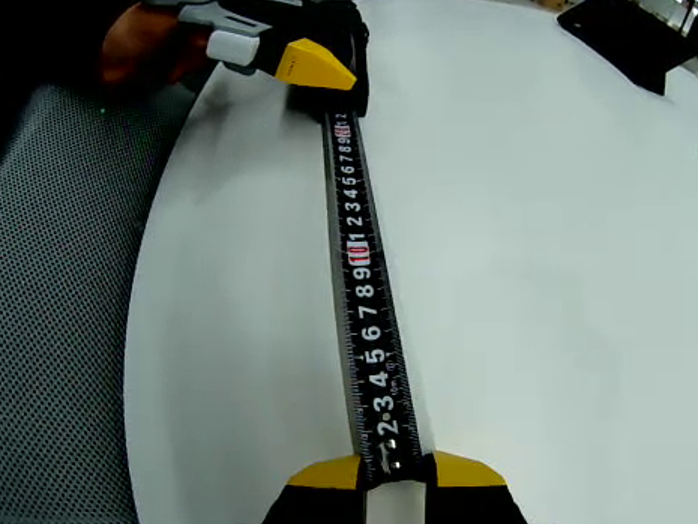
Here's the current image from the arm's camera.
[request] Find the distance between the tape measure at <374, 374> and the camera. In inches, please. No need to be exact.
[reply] approx. 5 in
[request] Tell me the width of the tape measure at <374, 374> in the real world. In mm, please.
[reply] approx. 23 mm
